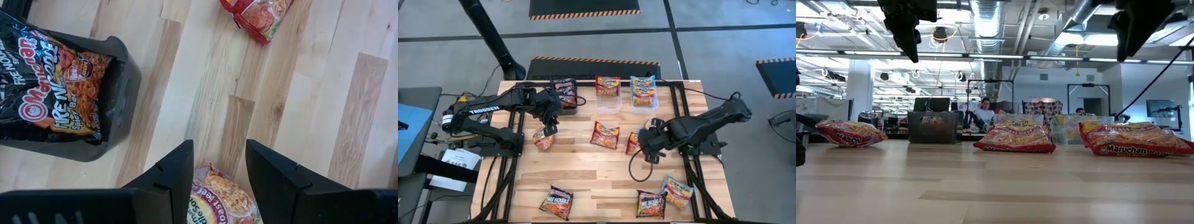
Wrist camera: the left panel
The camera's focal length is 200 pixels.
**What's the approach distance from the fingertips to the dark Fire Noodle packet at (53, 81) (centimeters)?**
About 12.0cm.

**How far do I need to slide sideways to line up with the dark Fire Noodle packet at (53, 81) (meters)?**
Probably 0.172m left.

